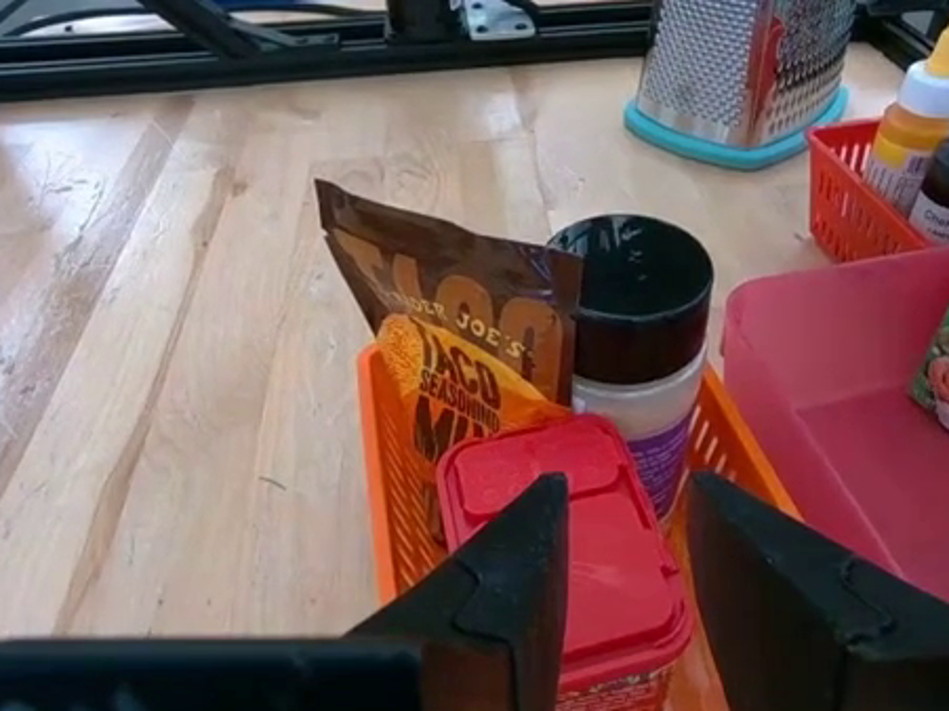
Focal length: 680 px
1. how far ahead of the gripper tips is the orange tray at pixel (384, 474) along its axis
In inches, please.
Approx. 3.2 inches.
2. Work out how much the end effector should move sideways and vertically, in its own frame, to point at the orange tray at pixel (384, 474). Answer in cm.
You'd move 6.2 centimeters left and 3.9 centimeters down.
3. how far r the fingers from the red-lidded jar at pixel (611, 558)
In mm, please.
43 millimeters in a straight line.
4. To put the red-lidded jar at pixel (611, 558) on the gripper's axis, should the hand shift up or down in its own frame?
Move down.
